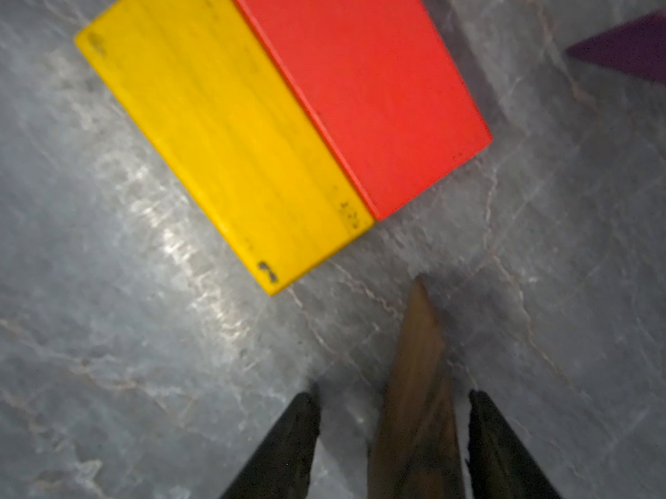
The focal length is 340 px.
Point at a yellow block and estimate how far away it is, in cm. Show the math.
Location: (172, 47)
Edges: (170, 166), (284, 82)
Size in the image = sqrt((284 - 170)^2 + (166 - 82)^2) = 142 px
Physical size: about 2.8 cm
Distance = focal length * physical size / size in the image = 340 * 2.8 / 142 = 6.7 cm
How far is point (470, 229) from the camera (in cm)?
9.1
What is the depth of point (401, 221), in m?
0.089
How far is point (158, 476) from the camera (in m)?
0.099
